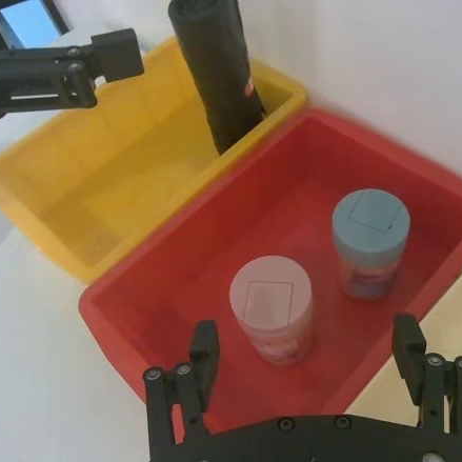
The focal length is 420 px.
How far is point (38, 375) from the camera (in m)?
0.327
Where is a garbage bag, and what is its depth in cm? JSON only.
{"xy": [208, 25], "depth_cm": 27.2}
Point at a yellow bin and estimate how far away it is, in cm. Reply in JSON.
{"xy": [96, 178], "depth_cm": 42.0}
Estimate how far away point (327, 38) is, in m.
0.307
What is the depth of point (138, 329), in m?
0.323
